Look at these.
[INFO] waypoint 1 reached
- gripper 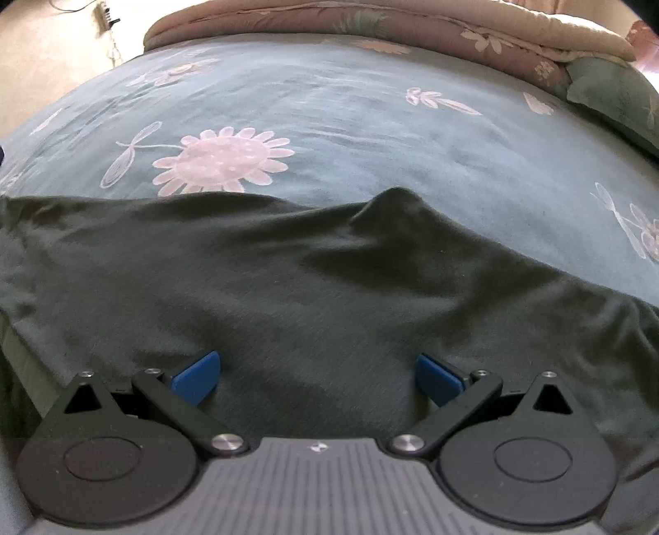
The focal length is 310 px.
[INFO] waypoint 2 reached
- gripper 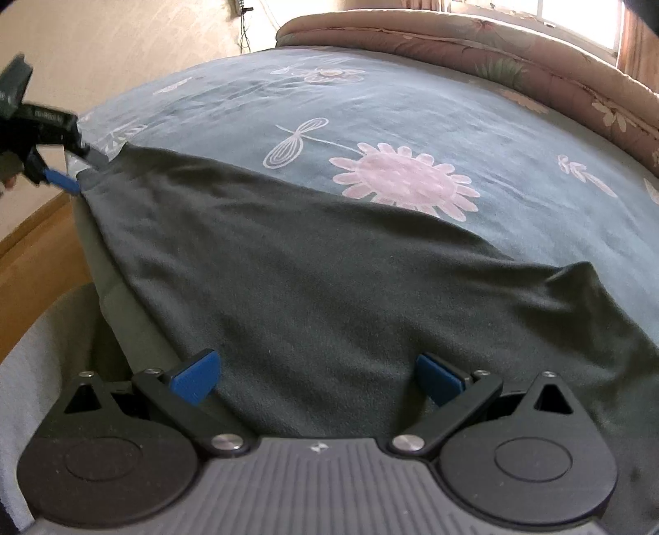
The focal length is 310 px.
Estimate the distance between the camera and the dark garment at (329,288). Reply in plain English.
The depth is 0.173 m.
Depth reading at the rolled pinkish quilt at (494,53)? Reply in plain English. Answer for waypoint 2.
The rolled pinkish quilt at (494,53) sits about 0.599 m away.
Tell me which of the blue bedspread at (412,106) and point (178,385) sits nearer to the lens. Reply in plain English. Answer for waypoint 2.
Looks like point (178,385).
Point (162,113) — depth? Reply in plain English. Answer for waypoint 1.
I'd say 0.350 m.
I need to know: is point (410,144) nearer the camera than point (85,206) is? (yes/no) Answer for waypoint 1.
no
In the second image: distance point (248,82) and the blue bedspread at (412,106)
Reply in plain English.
The distance is about 0.361 m.
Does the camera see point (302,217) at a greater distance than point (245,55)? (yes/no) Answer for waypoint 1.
no
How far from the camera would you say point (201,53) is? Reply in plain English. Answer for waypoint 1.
Around 0.601 m.
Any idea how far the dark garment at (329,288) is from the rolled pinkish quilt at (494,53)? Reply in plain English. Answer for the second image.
Roughly 0.941 m in a straight line.
